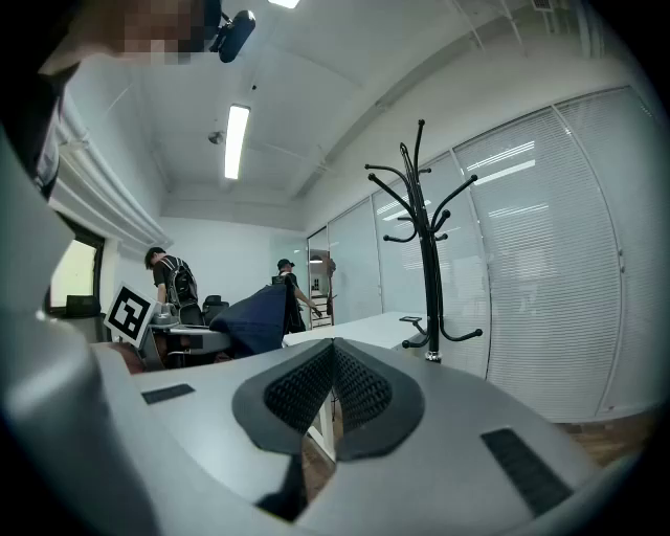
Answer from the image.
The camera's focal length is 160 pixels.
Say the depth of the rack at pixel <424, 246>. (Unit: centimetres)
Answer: 43.6cm or so.
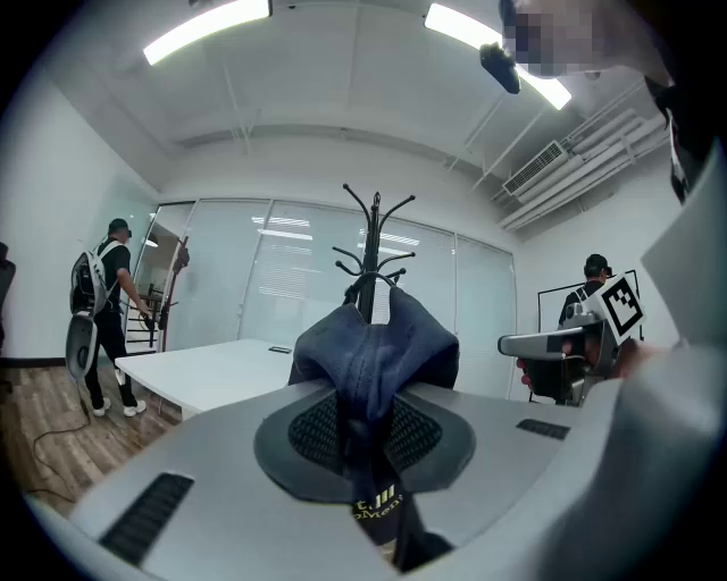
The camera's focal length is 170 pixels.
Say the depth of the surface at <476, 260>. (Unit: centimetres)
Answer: 186.6cm or so.
